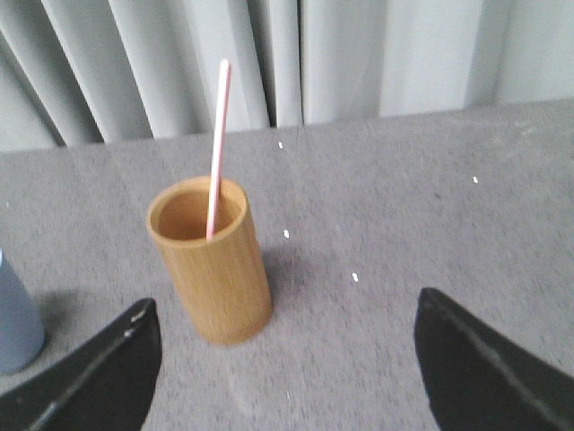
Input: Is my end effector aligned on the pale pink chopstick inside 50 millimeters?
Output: No
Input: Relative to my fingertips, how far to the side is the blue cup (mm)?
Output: 234 to the left
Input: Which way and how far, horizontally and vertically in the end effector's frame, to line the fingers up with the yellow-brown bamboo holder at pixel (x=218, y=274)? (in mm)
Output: 55 to the left, 96 down
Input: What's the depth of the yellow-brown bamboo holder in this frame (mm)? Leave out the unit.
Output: 336
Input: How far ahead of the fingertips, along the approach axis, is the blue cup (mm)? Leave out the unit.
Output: 228
